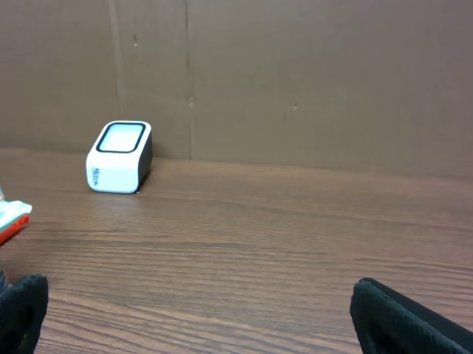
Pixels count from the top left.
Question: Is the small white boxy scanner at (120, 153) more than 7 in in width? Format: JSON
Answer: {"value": false}

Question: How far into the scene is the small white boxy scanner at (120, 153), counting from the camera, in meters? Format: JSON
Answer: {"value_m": 0.520}

